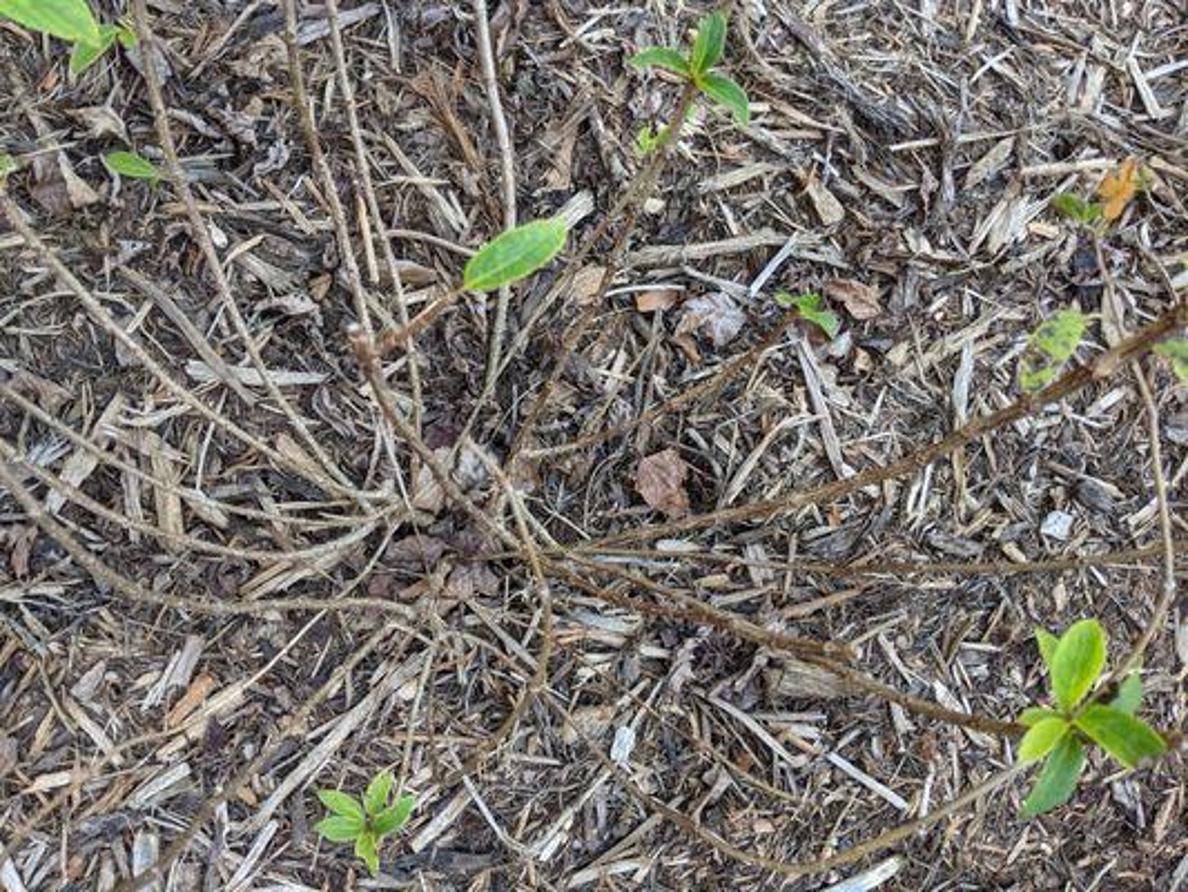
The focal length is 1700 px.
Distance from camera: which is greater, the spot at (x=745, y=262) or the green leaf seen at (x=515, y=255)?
Looks like the spot at (x=745, y=262).
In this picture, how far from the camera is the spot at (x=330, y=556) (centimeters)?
119.1 centimeters from the camera.
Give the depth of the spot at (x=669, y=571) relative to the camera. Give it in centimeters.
Depth: 123.5 centimeters.
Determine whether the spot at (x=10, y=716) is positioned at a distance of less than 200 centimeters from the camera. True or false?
true
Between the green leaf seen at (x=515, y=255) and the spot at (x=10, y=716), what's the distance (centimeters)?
Close to 55.5 centimeters.
